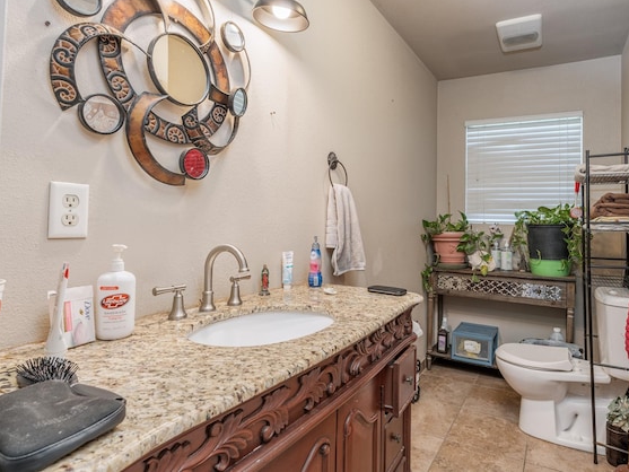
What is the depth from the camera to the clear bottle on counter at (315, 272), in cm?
152.4
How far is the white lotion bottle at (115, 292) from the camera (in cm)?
81.2
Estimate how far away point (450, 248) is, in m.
2.89
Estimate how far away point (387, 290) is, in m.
1.39
